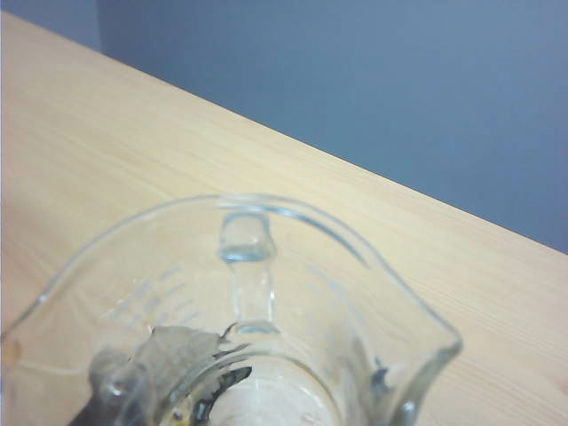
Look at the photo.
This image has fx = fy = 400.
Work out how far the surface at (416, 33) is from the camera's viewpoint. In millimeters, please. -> 560 millimeters
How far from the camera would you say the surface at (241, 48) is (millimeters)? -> 710 millimeters
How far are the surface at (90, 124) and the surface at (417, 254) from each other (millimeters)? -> 423 millimeters
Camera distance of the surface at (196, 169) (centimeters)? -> 47.4 centimeters
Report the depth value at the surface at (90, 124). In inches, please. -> 20.0 inches
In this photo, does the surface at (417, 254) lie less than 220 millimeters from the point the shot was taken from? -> nope
